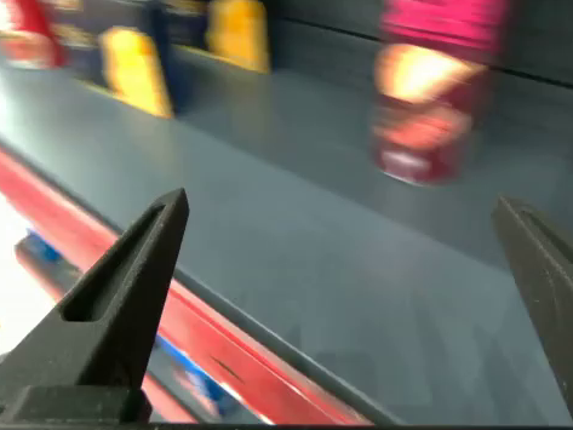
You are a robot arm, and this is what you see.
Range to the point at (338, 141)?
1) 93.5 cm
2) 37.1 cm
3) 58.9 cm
2) 37.1 cm
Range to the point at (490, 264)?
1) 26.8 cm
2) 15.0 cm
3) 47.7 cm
1) 26.8 cm
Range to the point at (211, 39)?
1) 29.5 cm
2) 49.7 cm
2) 49.7 cm
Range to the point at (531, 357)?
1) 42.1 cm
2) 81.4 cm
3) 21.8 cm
3) 21.8 cm
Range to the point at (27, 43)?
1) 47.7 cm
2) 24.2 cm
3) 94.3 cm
1) 47.7 cm
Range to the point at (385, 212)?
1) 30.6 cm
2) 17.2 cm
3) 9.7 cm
1) 30.6 cm
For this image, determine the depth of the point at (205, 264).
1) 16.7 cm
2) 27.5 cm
2) 27.5 cm
